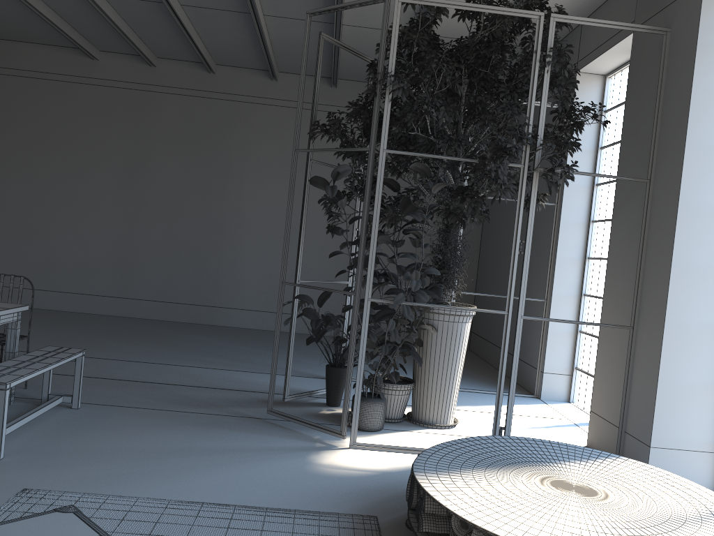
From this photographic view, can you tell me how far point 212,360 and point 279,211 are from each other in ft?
11.9

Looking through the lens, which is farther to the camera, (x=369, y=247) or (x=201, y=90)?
(x=201, y=90)

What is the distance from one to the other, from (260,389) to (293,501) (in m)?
2.72

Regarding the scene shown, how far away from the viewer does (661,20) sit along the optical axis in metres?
4.85

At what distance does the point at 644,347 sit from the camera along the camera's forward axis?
461 cm

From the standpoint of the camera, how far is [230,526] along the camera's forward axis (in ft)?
10.5

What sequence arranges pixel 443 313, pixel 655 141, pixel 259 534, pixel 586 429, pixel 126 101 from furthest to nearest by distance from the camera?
pixel 126 101
pixel 586 429
pixel 443 313
pixel 655 141
pixel 259 534

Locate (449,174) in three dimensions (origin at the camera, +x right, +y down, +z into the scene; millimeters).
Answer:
(800, -806, 5354)

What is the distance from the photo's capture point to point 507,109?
198 inches

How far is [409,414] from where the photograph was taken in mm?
5746

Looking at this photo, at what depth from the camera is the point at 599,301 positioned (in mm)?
6698

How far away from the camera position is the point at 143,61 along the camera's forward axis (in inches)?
401

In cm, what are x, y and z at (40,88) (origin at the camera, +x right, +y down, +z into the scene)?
(-518, -294, 1013)

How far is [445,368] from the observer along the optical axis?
544 cm

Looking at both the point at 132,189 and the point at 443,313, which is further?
the point at 132,189

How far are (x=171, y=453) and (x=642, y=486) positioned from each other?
2.92m

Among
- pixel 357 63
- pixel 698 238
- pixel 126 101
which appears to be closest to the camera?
pixel 698 238

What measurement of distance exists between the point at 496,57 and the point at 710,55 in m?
1.52

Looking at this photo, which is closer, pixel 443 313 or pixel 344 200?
pixel 344 200

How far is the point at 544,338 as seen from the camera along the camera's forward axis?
23.5ft

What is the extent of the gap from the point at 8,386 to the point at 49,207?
286 inches

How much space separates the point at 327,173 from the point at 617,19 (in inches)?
211

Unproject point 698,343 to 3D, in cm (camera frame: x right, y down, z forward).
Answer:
(243, 54, 439)
